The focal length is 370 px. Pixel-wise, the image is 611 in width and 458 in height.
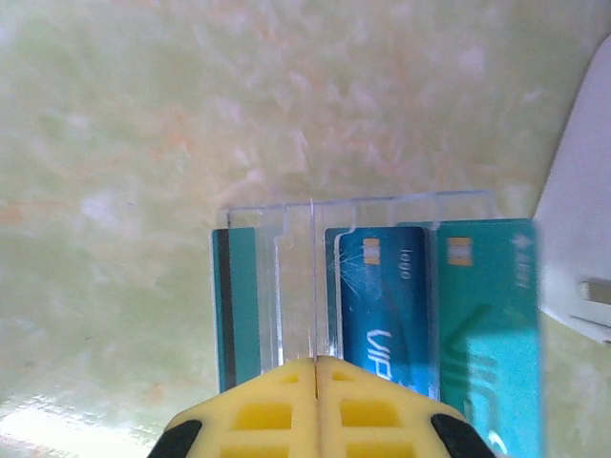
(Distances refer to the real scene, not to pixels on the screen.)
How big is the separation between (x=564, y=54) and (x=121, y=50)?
293 millimetres

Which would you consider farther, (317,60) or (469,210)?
(469,210)

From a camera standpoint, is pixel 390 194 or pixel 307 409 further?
pixel 390 194

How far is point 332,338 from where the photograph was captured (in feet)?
0.58

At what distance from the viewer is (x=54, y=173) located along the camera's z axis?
196mm

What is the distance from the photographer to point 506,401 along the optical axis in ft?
0.44

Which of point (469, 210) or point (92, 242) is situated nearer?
point (92, 242)

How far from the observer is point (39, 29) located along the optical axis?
0.19 metres

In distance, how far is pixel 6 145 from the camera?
191mm

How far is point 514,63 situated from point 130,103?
9.83 inches

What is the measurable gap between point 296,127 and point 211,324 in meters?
0.13

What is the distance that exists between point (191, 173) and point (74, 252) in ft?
0.25

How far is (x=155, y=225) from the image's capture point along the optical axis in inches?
8.15

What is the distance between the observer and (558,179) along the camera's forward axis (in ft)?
0.81

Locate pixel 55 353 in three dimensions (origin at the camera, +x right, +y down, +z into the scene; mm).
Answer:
(-136, 67, 198)

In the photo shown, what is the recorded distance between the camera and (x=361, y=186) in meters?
0.23

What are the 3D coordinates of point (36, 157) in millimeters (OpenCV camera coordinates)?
(-143, -38, 194)

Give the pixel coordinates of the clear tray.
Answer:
[291, 286]
